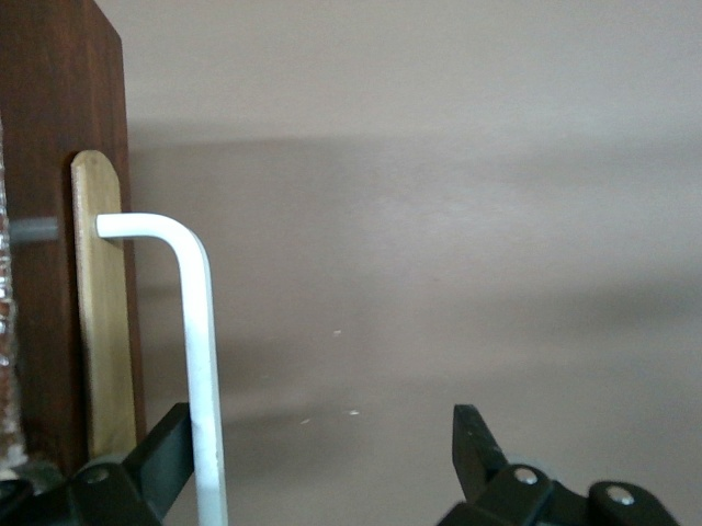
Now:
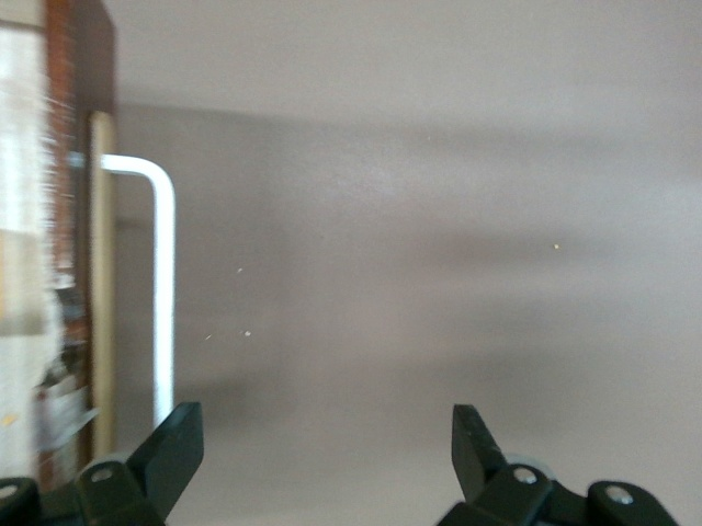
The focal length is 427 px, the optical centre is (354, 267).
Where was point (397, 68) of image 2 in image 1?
[511, 52]
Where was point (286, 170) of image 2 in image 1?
[383, 199]
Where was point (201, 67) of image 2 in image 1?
[269, 86]
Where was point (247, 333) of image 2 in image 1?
[351, 412]
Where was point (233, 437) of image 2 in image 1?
out of view
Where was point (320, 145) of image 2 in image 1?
[423, 162]
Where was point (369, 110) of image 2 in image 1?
[480, 110]
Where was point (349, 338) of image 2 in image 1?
[483, 408]
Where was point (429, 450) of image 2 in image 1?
out of view
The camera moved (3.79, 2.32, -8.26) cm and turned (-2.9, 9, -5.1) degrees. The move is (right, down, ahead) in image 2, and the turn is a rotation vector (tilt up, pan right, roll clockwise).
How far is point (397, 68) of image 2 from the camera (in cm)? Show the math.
Match in image 1: (511, 52)
Lens distortion: small
With the camera's turn undone = (511, 52) rotated by (2.9, -9, 5.1) degrees = (460, 47)
Parallax in x = 460 - 397 = 63 px
Pixels from centre = 460 - 354 = 106 px
Depth = (focal length · move right - pixels from centre · move ahead) / parallax = (427 · 3.79 - 106 · (-8.26)) / 63 = (1618.33 - (-875.56)) / 63 = 2493.89 / 63 = 39.6 cm
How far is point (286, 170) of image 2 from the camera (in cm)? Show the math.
Match in image 1: (383, 199)
Lens distortion: small
With the camera's turn undone = (383, 199) rotated by (2.9, -9, 5.1) degrees = (323, 176)
Parallax in x = 323 - 286 = 37 px
Pixels from centre = 323 - 354 = -31 px
Depth = (focal length · move right - pixels from centre · move ahead) / parallax = (427 · 3.79 - (-31) · (-8.26)) / 37 = (1618.33 - 256.06) / 37 = 1362.27 / 37 = 36.8 cm
